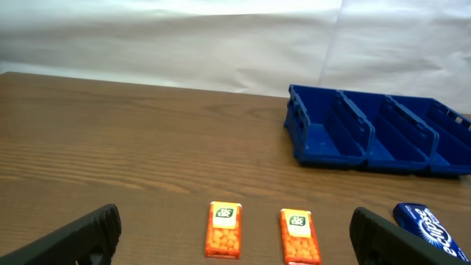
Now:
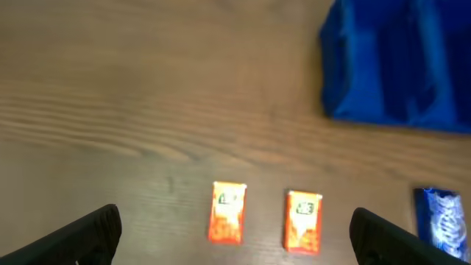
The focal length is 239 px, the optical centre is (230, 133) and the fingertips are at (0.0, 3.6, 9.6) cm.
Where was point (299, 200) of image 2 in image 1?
[290, 214]
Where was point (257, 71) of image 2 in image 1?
[242, 142]
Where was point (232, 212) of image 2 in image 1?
[229, 224]
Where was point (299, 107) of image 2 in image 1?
[279, 161]
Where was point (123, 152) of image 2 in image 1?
[130, 187]
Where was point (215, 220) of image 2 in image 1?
[213, 231]
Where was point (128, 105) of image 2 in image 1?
[138, 158]
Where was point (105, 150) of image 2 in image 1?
[114, 185]
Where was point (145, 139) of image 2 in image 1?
[150, 179]
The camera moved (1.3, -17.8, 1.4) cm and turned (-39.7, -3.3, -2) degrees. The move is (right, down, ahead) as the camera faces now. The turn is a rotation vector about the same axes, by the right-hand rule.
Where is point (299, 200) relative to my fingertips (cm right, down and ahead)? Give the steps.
Same point in image 1: (290, 214)
Lens distortion: small
Without the rotation = (290, 214) rotated by (39.7, 3.3, 2) degrees = (306, 44)
Disparity in y = 44 - 200 = -156 px
Pixels from centre = 44 - 133 = -89 px
Depth = (focal length × move down - pixels from centre × move ahead) / disparity = (239 × (-17.8) - (-89) × 1.4) / (-156) = (-4254.2 - (-124.6)) / (-156) = -4129.6 / (-156) = 26.5 cm
Right of the camera = (x - centre x) × depth / focal length = (299 - 230) × 26.5 / 239 = 7.7 cm
Down from the camera = (y - centre y) × depth / focal length = (200 - 133) × 26.5 / 239 = 7.4 cm
From the fingertips = (right, down, depth) - fingertips = (7.7, 7.4, 26.5) - (0.0, 3.6, 9.6) = (7.7, 3.8, 16.9) cm
Between the fingers? no
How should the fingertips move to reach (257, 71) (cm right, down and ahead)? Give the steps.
Same point in image 1: (242, 142)
Lens distortion: small
Without the rotation = (242, 142) rotated by (39.7, 3.3, 2) degrees = (265, -50)
Disparity in y = -50 - 71 = -121 px
Pixels from centre = -50 - 133 = -183 px
Depth = (focal length × move down - pixels from centre × move ahead) / disparity = (239 × (-17.8) - (-183) × 1.4) / (-121) = (-4254.2 - (-256.2)) / (-121) = -3998 / (-121) = 33.0 cm
Right of the camera = (x - centre x) × depth / focal length = (257 - 230) × 33.0 / 239 = 3.7 cm
Down from the camera = (y - centre y) × depth / focal length = (71 - 133) × 33.0 / 239 = -8.6 cm
From the fingertips = (right, down, depth) - fingertips = (3.7, -8.6, 33.0) - (0.0, 3.6, 9.6) = (3.7, -12.2, 23.4) cm
Between the fingers? no
